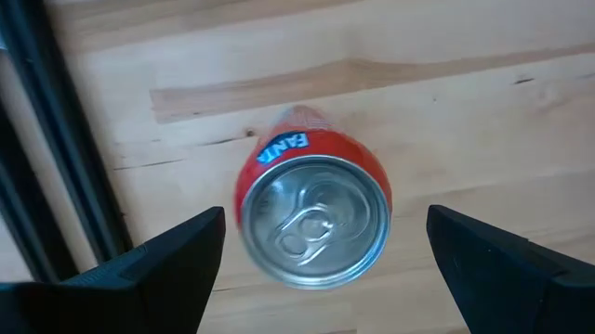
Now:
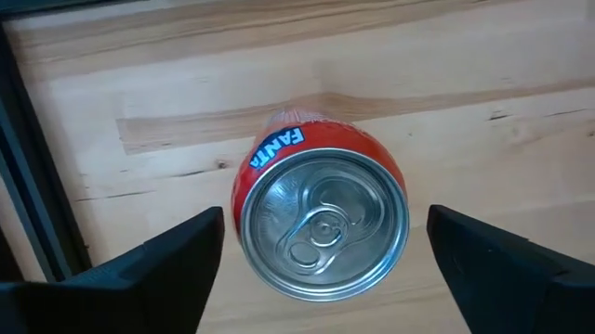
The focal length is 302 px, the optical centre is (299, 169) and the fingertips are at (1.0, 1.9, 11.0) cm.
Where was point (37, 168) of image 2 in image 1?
[78, 138]
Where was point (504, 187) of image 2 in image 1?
[529, 152]
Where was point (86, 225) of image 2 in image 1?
[123, 194]
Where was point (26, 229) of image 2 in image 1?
[70, 197]
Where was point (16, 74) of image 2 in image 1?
[55, 47]
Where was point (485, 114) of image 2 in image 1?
[510, 78]
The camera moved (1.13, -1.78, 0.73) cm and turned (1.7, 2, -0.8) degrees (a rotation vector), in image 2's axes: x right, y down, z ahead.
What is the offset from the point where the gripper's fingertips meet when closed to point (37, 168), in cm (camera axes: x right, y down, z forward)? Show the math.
In image 1: (78, 138)
Lens distortion: small
Without the rotation = (78, 138) rotated by (-1.7, -2, 0.8) degrees = (62, 143)
Shift in x = 62 − 37 = 25 px
Pixels from centre = 62 − 299 = -237 px
Depth = (focal length × move right − pixels from centre × move ahead) / shift = (302 × 1.13 − (-237) × 0.73) / 25 = (341.26 − (-173.01)) / 25 = 514.27 / 25 = 20.6 cm
Right of the camera ≈ -18.2 cm
Down from the camera ≈ -0.1 cm
From the fingertips = (right, down, depth) − fingertips = (-18.2, -0.1, 20.6) − (1.0, 1.9, 11.0) = (-19.2, -2.0, 9.6) cm
Would closing now pinch that exact spot? no
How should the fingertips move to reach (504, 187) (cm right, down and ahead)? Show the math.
In image 1: (529, 152)
Lens distortion: small
Without the rotation = (529, 152) rotated by (-1.7, -2, 0.8) degrees = (513, 164)
Shift in y = 164 − 187 = -23 px
Pixels from centre = 164 − 169 = -5 px
Depth = (focal length × move down − pixels from centre × move ahead) / shift = (302 × (-1.78) − (-5) × 0.73) / (-23) = (-537.56 − (-3.65)) / (-23) = -533.91 / (-23) = 23.2 cm
Right of the camera ≈ 15.9 cm
Down from the camera ≈ 1.4 cm
From the fingertips = (right, down, depth) − fingertips = (15.9, 1.4, 23.2) − (1.0, 1.9, 11.0) = (14.9, -0.5, 12.2) cm
Would closing now pinch that exact spot? no
